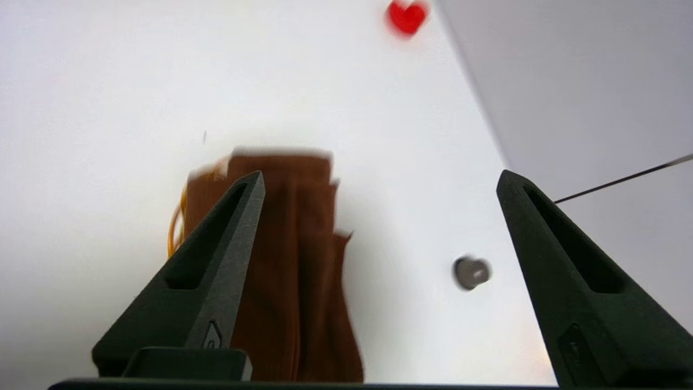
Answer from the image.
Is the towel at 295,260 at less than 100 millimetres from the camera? no
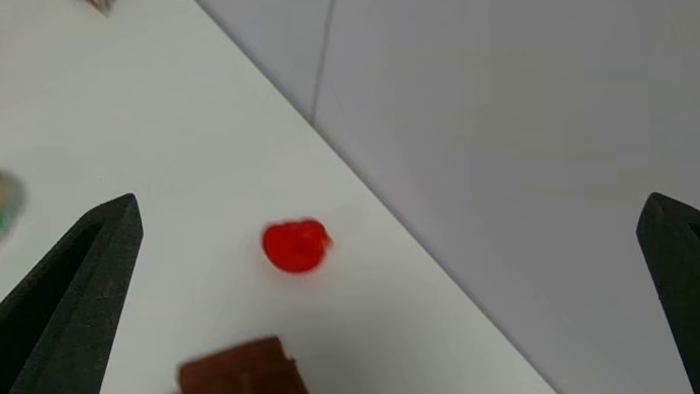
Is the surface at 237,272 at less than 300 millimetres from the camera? no
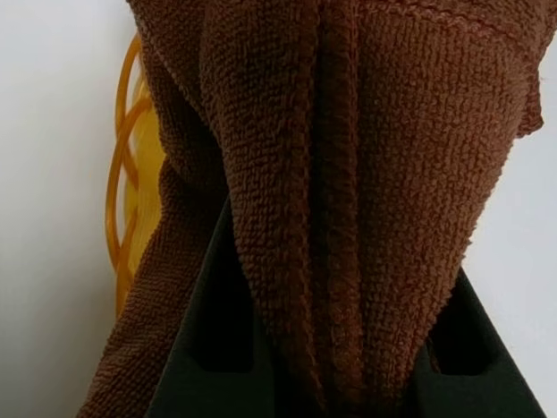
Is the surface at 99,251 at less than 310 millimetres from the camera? yes
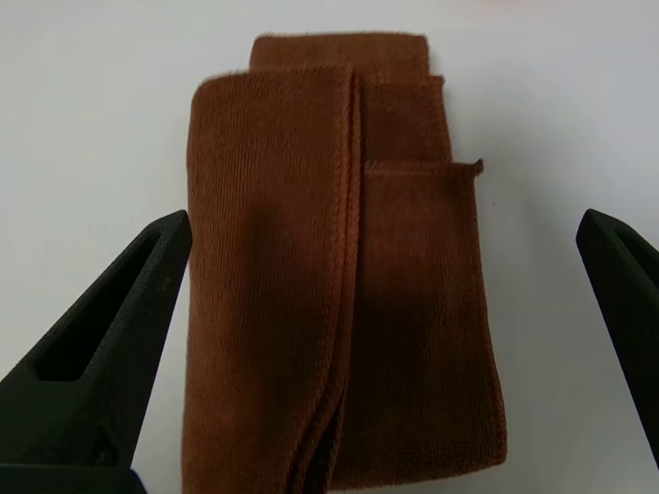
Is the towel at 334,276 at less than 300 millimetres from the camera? yes
